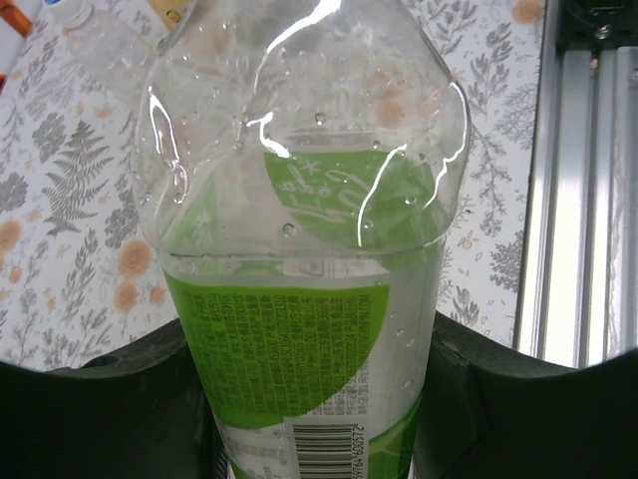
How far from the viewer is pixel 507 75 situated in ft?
1.24

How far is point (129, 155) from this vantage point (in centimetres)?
46.9

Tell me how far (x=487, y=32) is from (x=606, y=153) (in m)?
0.17

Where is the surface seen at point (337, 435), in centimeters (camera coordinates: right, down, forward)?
(0.5, 4.0, 7.9)

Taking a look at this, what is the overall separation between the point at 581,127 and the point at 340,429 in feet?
1.26

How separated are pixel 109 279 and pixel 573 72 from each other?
1.686ft

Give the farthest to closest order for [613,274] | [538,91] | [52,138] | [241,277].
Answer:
[52,138]
[538,91]
[613,274]
[241,277]

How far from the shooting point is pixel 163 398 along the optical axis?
68mm

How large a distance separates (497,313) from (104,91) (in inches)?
21.17

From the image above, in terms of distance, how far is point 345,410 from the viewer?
0.08 m

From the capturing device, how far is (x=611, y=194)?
0.33 m

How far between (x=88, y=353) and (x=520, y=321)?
0.42m

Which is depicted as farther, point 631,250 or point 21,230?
point 21,230

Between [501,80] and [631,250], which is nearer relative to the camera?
[631,250]

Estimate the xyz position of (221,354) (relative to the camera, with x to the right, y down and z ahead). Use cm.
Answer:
(-1.7, 2.1, 7.3)

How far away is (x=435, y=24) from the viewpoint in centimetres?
41.6

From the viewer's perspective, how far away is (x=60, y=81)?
0.54 meters

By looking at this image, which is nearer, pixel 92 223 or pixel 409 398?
pixel 409 398

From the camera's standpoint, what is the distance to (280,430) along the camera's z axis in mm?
80

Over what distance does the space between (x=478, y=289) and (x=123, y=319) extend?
0.35 m

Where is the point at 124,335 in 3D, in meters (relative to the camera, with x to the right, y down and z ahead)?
(-0.197, 0.098, 0.399)

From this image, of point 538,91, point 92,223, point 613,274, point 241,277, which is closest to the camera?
point 241,277

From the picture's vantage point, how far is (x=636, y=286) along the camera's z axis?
30.2 centimetres
